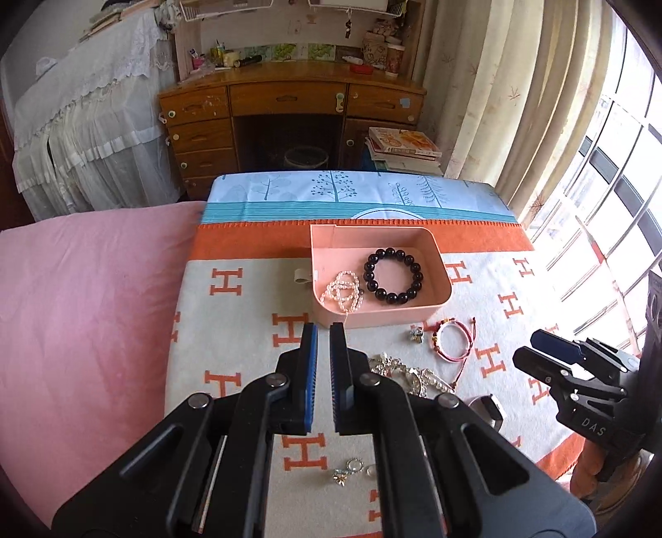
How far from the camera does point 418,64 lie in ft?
2.943

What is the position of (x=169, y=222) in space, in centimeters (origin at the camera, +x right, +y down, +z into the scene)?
(-40.4, -9.6, 56.9)

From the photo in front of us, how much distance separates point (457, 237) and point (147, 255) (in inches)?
26.59

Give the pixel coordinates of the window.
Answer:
(612, 166)

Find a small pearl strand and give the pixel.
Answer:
(344, 292)

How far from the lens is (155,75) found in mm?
775

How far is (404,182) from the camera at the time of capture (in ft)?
1.660

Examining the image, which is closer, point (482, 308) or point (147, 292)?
point (482, 308)

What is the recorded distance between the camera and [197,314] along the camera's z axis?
306 mm

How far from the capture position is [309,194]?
0.461 m

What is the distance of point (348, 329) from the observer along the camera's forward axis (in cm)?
31.0

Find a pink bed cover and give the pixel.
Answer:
(91,315)

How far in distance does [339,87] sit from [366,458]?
44.72 inches

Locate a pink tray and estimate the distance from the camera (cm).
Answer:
(439,265), 32.9 cm

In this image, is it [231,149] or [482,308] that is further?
[231,149]

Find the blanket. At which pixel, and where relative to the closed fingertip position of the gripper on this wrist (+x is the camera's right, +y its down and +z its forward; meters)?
[248, 315], offset (-0.098, 0.037, 0.182)

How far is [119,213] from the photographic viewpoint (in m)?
0.589

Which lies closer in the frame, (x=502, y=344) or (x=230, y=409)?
(x=230, y=409)

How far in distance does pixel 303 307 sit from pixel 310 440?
0.169 metres

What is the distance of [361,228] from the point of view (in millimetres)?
351

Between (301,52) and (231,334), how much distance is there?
154.3 centimetres

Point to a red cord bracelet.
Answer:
(454,342)

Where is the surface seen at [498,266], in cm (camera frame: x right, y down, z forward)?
(31.4, 1.2, 38.3)
